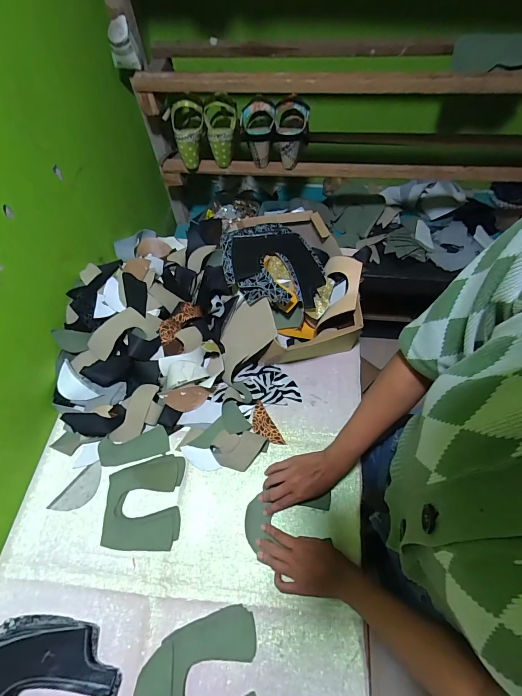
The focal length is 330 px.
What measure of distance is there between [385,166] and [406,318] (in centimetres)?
69.9

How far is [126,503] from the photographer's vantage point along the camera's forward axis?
23.36 inches

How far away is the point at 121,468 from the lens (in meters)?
0.63

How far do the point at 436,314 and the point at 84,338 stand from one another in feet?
2.13

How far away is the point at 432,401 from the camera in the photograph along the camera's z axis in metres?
0.29

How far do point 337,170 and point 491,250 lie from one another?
0.70m

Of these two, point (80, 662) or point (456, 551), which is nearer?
point (456, 551)

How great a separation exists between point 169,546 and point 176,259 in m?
0.57

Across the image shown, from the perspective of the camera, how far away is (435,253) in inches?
40.49

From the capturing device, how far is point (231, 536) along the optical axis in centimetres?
57.1

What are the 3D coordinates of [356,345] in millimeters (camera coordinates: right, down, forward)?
(212, -7, 742)

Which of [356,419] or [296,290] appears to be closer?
[356,419]

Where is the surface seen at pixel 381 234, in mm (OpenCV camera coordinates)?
(383, -362, 1063)

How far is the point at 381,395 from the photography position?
1.554ft

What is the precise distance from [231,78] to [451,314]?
0.72 meters

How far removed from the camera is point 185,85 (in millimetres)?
744

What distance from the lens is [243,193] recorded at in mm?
1253

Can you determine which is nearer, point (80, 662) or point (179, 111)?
point (80, 662)

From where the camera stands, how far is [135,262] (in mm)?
683

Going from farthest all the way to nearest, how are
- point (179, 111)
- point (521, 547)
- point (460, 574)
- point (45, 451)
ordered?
point (179, 111), point (45, 451), point (460, 574), point (521, 547)

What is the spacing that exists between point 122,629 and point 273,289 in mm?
611

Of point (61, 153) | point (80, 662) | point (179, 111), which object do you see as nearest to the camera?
point (80, 662)

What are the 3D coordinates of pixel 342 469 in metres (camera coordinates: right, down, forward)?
(0.133, 0.199, 0.548)
